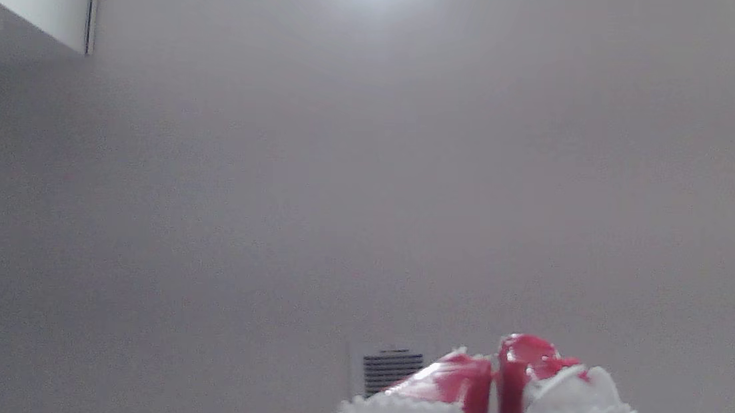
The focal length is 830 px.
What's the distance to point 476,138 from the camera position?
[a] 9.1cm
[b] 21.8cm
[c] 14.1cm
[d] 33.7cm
[d] 33.7cm

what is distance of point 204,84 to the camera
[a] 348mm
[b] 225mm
[a] 348mm

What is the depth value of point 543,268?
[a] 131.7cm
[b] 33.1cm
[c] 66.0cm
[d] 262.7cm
[b] 33.1cm

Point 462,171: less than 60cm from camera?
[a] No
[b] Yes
[b] Yes

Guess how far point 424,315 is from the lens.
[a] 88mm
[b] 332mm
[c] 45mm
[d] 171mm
[b] 332mm

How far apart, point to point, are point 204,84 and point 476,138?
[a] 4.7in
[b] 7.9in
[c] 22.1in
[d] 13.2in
[a] 4.7in

